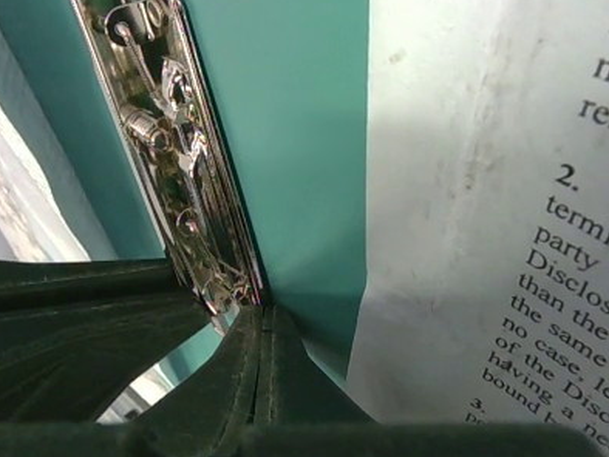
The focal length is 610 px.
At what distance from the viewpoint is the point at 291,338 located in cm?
11.8

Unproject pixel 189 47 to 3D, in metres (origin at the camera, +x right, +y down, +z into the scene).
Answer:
(-0.021, -0.033, 0.112)

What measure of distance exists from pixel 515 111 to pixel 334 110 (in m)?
0.031

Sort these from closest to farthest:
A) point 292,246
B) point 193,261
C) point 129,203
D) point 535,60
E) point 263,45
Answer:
point 535,60, point 263,45, point 292,246, point 193,261, point 129,203

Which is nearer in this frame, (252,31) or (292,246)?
(252,31)

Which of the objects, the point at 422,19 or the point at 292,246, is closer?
the point at 422,19

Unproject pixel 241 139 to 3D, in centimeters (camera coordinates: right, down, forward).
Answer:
(-1.2, -1.7, 11.7)

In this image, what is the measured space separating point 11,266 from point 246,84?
0.265 ft

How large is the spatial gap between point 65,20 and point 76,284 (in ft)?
0.224

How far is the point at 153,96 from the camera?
0.123 m

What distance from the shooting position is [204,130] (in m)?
0.121

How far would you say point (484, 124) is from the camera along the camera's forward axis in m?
0.073

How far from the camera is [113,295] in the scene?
0.157 m

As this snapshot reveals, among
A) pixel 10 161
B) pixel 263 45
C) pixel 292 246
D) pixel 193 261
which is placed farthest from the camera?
pixel 10 161

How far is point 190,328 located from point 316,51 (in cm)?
9.9

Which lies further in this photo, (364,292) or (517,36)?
(364,292)

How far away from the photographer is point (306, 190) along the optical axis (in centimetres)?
11.0

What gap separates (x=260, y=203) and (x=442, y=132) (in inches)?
2.17

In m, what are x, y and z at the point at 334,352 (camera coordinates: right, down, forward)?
(0.007, 0.028, 0.137)

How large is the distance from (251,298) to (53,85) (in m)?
0.098

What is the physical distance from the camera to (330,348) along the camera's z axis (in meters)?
0.137

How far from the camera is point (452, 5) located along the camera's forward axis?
6.7 cm

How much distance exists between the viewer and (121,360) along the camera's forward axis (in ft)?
0.512
